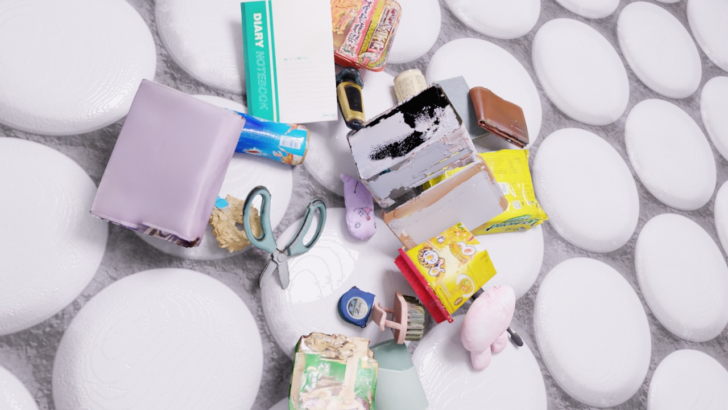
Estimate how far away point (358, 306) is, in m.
0.809
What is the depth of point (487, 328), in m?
0.816
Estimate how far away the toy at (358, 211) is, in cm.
86.8
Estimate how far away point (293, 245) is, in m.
0.788
